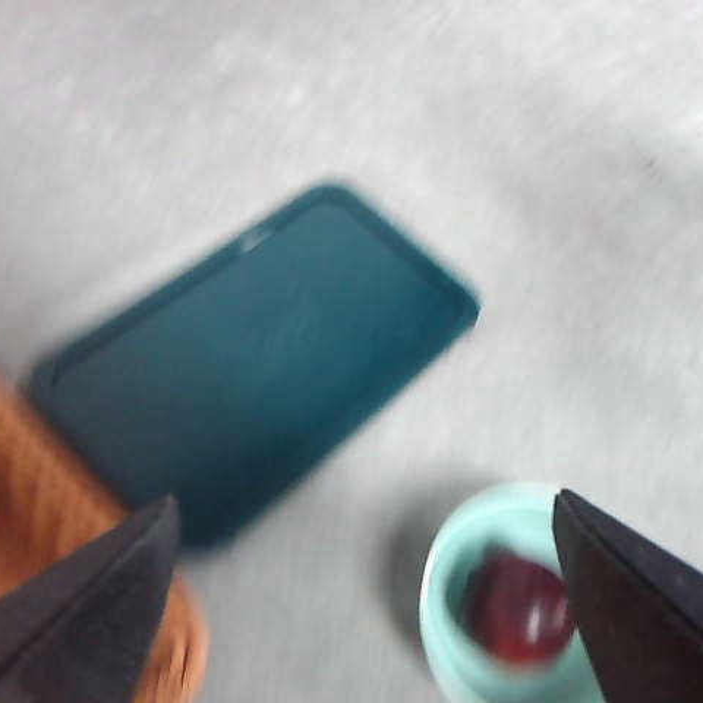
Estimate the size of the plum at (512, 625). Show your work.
Real span ≈ 5.3 cm
Edges: (494, 657), (546, 567)
Apparent span = √((546 - 494)² + (657 - 567)²) = 104 px
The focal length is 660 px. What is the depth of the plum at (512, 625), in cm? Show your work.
Depth = focal length · real span / apparent span = 660 · 5.3 / 104 = 33.6 cm
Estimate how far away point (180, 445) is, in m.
0.394
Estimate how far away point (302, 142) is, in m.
0.525
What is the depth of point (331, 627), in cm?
36.3
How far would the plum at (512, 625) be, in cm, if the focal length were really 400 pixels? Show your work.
Depth = focal length · real span / apparent span = 400 · 5.3 / 104 = 20.4 cm
